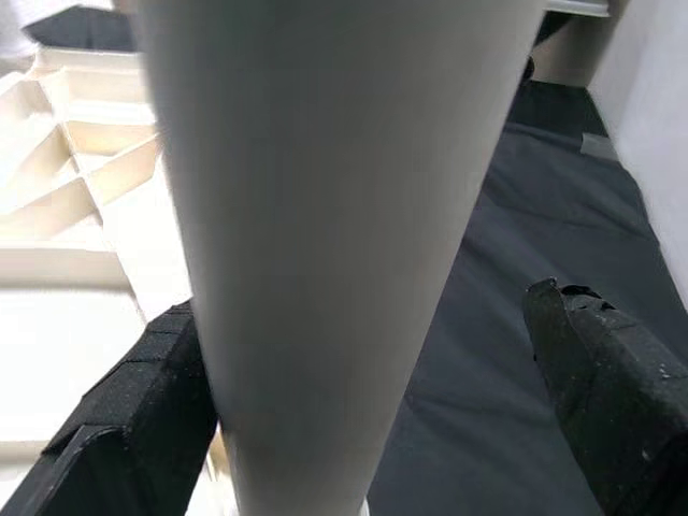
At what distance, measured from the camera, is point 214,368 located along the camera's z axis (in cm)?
6.3

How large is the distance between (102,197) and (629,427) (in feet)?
1.189

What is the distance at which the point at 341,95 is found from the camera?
3.5 centimetres

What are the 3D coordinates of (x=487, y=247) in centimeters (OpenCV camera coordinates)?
(11.0, -0.6, 34.5)

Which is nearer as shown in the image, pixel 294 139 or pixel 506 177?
pixel 294 139

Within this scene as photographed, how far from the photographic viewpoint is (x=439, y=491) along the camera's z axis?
8.21 inches

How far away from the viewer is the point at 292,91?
35mm

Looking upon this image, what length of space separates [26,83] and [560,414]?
55.0 centimetres

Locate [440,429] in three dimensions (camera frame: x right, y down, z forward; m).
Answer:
(0.048, 0.093, 0.230)

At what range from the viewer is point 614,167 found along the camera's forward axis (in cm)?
44.6

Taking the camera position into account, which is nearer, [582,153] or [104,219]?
[104,219]

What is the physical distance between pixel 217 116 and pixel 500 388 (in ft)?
0.816

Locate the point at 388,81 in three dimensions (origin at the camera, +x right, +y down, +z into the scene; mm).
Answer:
(3, -14, 34)

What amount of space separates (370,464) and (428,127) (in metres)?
0.071

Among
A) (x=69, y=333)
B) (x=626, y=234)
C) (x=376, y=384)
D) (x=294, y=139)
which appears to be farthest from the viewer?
(x=626, y=234)

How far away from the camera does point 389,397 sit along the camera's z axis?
0.067m

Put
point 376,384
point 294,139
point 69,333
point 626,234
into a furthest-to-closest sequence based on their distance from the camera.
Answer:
1. point 626,234
2. point 69,333
3. point 376,384
4. point 294,139

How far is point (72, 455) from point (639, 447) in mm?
76

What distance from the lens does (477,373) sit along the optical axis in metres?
0.256

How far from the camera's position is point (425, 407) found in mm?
238

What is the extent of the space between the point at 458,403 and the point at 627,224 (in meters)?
0.261

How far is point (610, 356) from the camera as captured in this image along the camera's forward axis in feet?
0.224

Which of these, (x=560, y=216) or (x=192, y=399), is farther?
(x=560, y=216)
